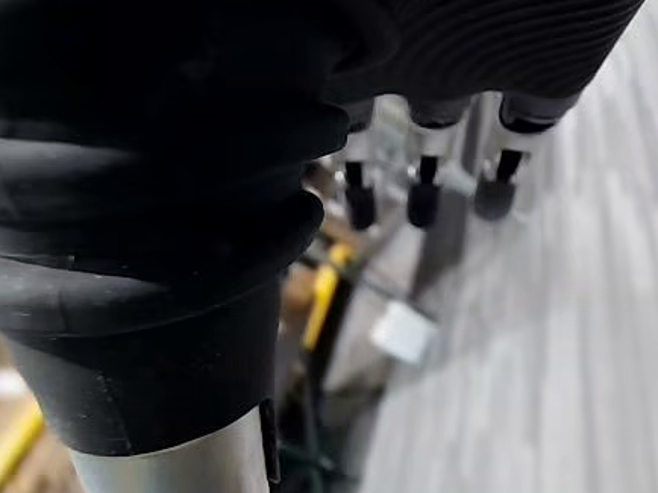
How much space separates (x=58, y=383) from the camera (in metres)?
0.064

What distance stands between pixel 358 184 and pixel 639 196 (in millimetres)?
956

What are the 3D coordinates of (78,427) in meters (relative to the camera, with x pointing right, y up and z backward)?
(-0.037, -0.027, -0.069)

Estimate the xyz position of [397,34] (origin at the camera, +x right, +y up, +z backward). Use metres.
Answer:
(0.009, 0.028, -0.062)

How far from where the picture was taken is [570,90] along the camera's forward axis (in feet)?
0.292

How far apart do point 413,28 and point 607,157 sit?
4.003 ft

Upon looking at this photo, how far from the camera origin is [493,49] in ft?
0.234

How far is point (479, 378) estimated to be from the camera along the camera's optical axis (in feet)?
3.553

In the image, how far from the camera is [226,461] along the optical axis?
3.23 inches

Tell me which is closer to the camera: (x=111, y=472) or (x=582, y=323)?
(x=111, y=472)

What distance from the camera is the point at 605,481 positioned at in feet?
2.187

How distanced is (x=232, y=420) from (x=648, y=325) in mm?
876

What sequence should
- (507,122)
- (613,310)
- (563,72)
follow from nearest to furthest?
(563,72)
(507,122)
(613,310)

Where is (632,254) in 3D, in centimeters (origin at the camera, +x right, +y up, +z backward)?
(59.0, -1.5, -85.1)

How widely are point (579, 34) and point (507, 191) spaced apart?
99mm

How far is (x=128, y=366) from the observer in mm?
63

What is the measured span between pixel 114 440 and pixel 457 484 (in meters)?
1.065

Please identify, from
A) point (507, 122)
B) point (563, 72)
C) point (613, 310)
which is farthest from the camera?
point (613, 310)

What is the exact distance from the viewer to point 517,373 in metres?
0.966

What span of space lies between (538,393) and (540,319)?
0.180 meters

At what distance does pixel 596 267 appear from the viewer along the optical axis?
36.10 inches

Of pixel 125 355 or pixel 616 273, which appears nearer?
pixel 125 355
